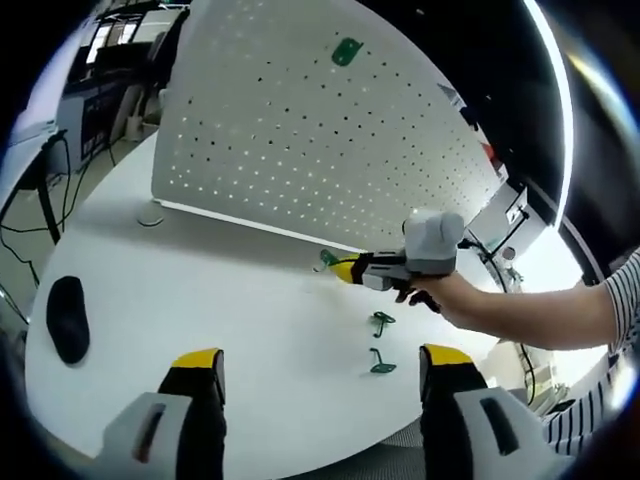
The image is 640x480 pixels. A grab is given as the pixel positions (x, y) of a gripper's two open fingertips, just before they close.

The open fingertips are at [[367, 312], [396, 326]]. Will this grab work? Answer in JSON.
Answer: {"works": true}

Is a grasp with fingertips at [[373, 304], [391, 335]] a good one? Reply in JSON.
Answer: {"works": false, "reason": "slips"}

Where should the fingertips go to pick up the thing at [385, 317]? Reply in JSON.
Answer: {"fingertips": [[368, 312], [395, 326]]}

